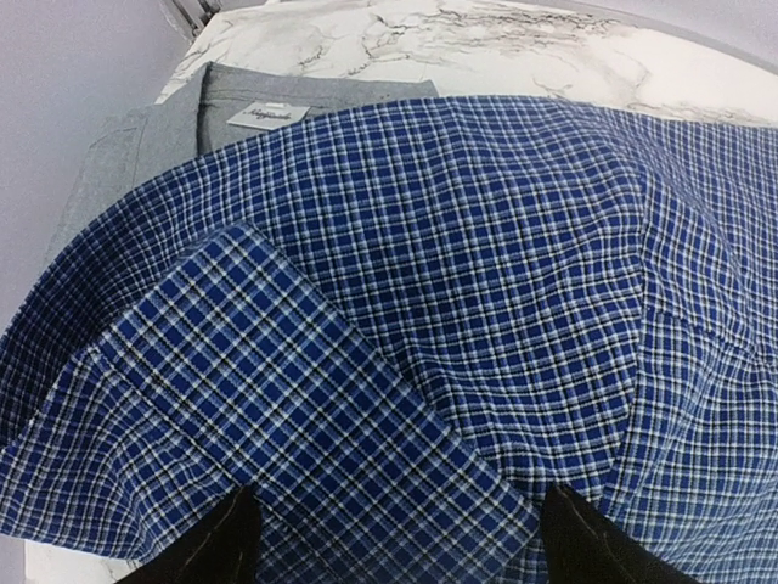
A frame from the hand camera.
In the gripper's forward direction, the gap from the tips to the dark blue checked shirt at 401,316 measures 5.5cm.
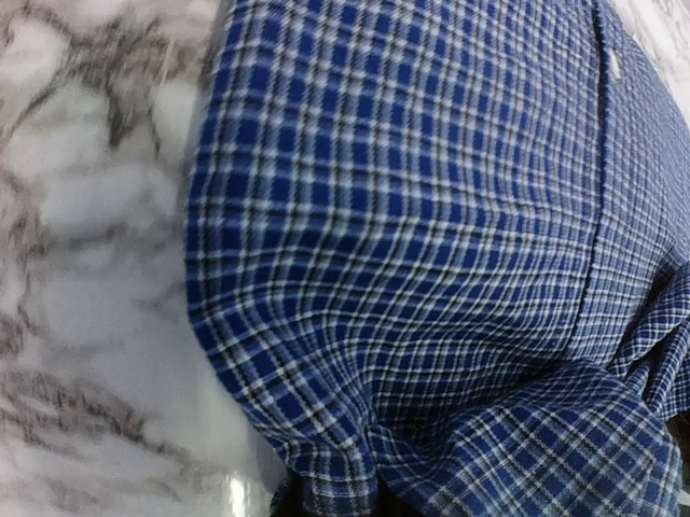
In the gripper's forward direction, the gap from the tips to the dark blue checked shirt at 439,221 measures 3.0cm.
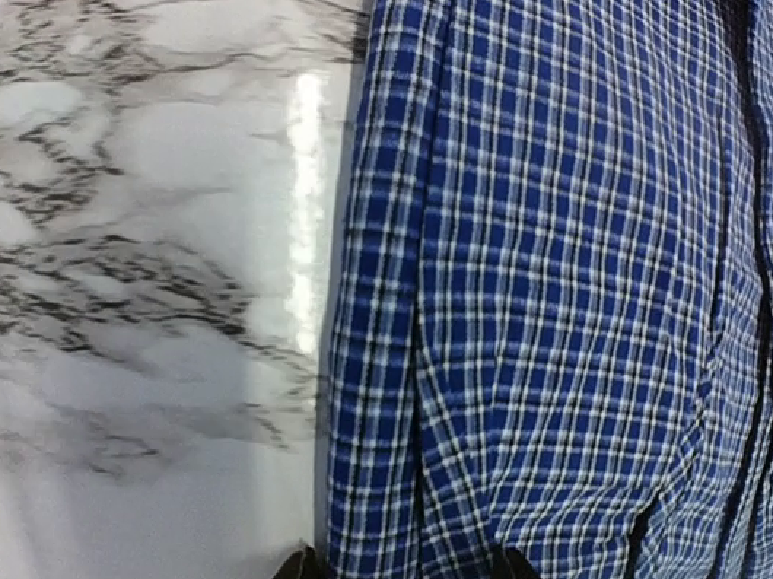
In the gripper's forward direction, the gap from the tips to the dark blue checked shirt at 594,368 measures 2.9cm.
